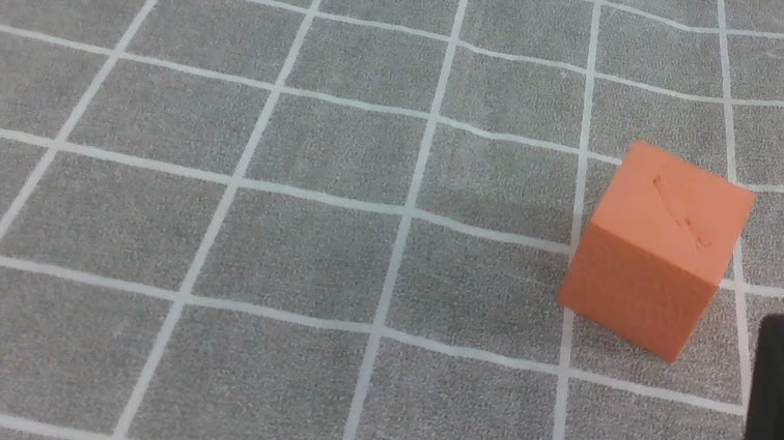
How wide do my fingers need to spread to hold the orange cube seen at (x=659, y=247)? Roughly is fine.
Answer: 34 mm, roughly.
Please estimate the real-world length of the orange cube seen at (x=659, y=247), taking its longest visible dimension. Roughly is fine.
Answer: Best guess, 49 mm.
